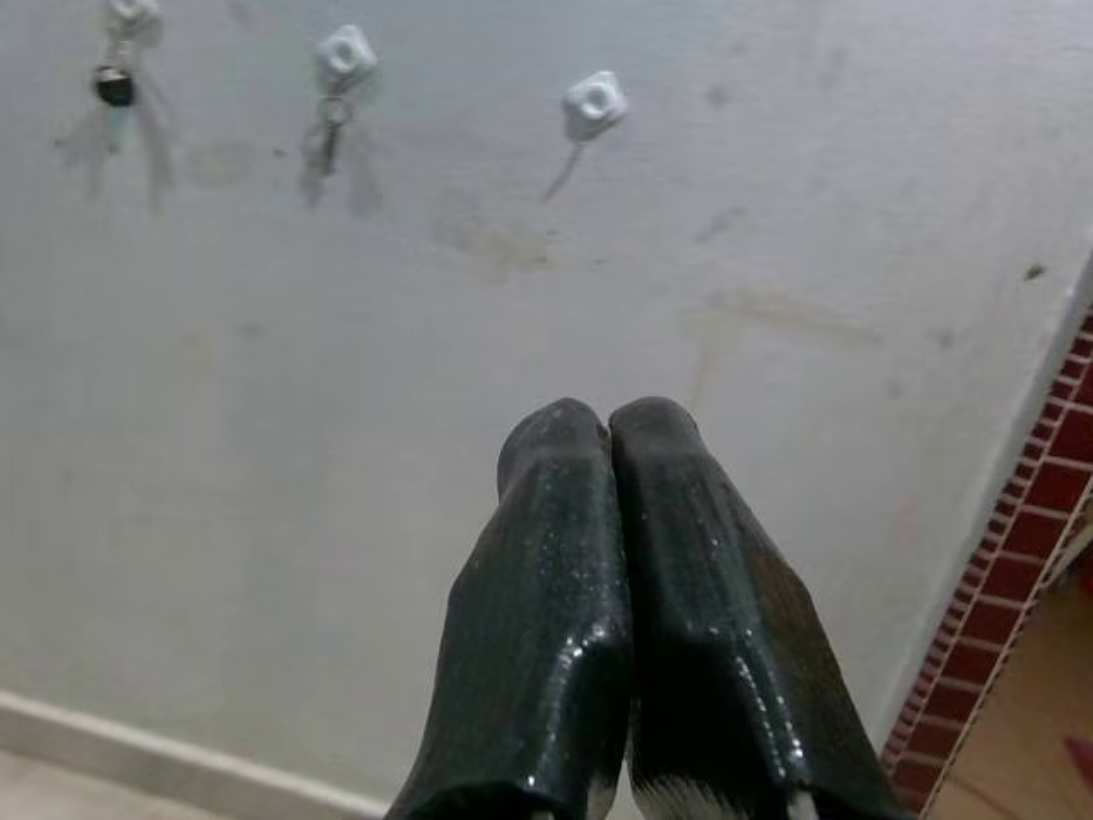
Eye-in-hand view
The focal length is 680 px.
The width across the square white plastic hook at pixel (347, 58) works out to 5 cm.
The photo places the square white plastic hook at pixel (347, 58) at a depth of 65 cm.
